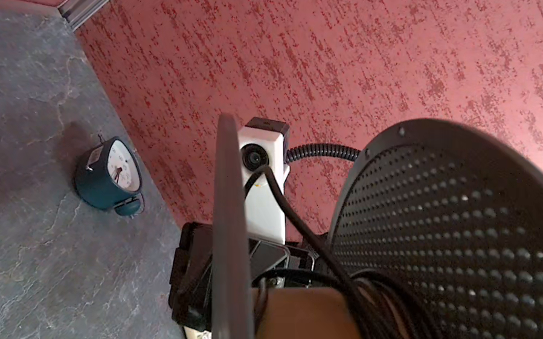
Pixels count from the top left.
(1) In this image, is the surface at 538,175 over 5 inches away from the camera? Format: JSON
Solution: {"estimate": false}
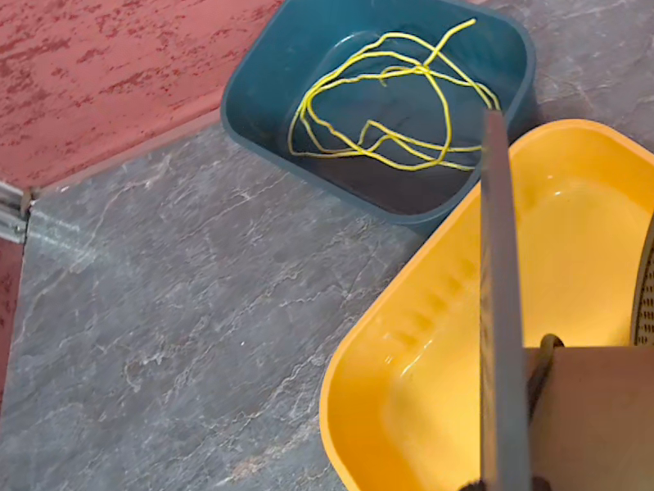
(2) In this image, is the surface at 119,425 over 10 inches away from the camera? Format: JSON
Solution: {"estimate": true}
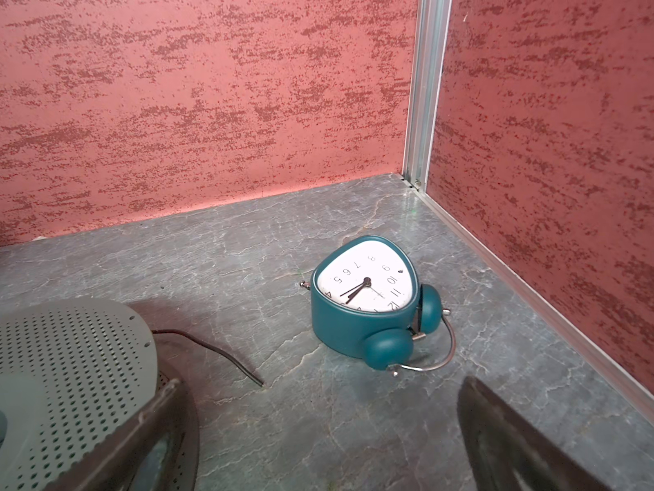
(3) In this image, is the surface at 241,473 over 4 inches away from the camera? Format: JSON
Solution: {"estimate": true}
